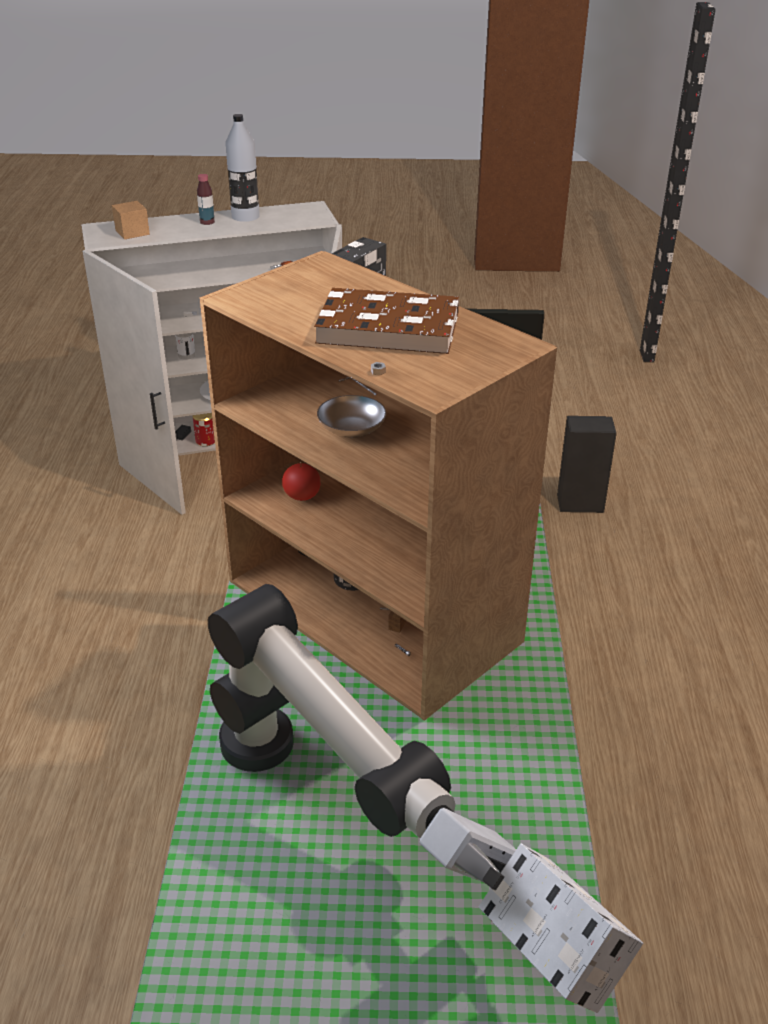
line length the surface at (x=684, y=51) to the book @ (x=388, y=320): 13.5 feet.
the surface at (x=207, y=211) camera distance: 10.8 feet.
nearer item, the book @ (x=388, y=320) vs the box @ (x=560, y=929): The box.
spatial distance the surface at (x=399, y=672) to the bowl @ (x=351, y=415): 1.5 feet.
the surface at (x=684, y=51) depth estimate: 16.4 feet.
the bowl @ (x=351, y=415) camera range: 5.9 feet.
